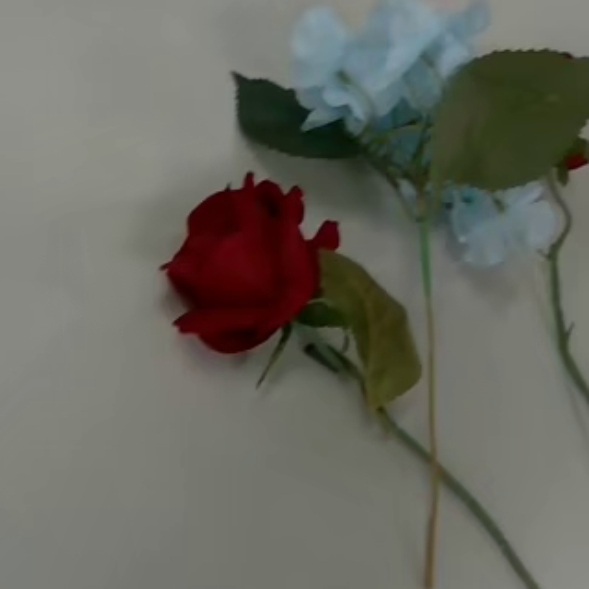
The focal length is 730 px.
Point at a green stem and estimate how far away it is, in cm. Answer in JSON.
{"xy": [319, 352], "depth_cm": 38.6}
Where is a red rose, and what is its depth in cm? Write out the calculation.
Pixel: (238, 269)
Opposite edges: (181, 330), (301, 203)
Span in pixels = √((301 - 181)² + (330 - 203)²) = 175 px
Real span ≈ 8.0 cm
Distance from the camera = focal length · real span / span in pixels = 730 · 8.0 / 175 = 33.4 cm
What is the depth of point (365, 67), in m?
0.367
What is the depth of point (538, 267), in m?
0.518
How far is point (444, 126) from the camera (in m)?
0.377
